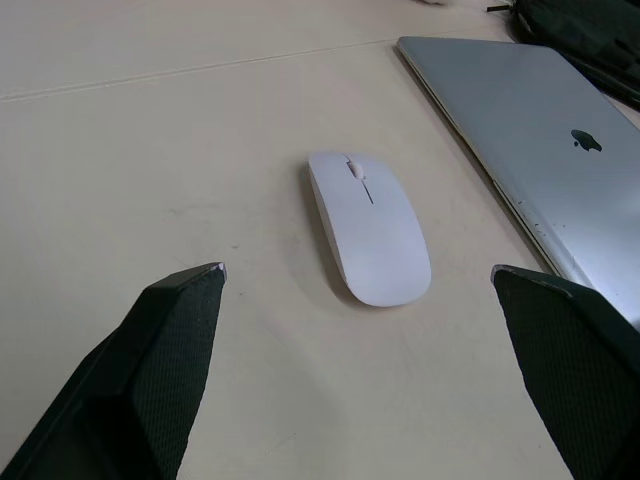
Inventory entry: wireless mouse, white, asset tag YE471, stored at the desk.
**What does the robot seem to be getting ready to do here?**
It seems to be lining up its open gripper to pick up the white mouse.

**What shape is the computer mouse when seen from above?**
It is a long, slim rectangle with rounded ends.

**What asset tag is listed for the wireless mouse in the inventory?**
Asset tag YE471

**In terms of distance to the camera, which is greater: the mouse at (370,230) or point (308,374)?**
the mouse at (370,230)

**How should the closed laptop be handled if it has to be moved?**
Hold it firmly and keep it flat, without pressing hard on the lid or dropping it.

